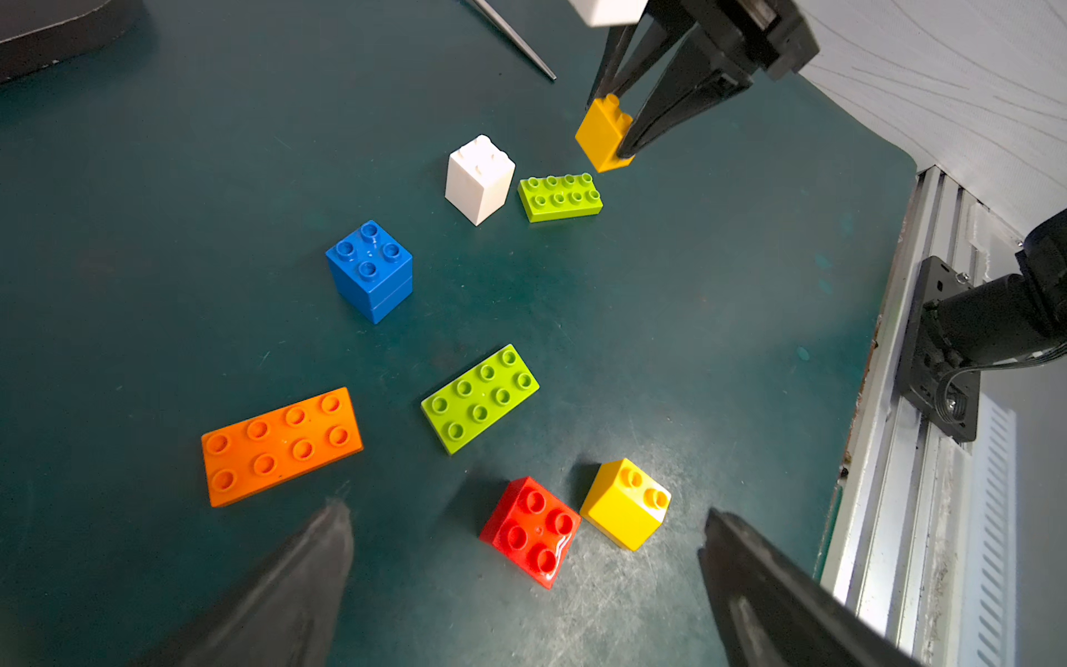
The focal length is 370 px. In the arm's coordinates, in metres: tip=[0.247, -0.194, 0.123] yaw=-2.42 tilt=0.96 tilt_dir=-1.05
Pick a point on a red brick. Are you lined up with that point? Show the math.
Red brick: at (530, 530)
Going straight down, the gripper lands at: (471, 530)
Offset right in the image ~ 0.021 m
Offset up in the image ~ 0.000 m
Image right, in the arm's axes = (cos(yaw), sin(yaw)) = (cos(-2.42), sin(-2.42)) = (-0.751, -0.661)
Image up, in the arm's axes = (-sin(yaw), cos(yaw)) = (0.661, -0.751)
Move = offset right * image right + offset up * image up = 0.021 * (-0.751, -0.661) + 0.000 * (0.661, -0.751) = (-0.016, -0.014) m
Target = tip + move = (0.247, -0.194) + (-0.016, -0.014) = (0.231, -0.208) m
Distance to move = sqrt((-0.016)**2 + (-0.014)**2) = 0.021 m
Lined up (within 0.02 m)? 0.021 >= 0.02, so no
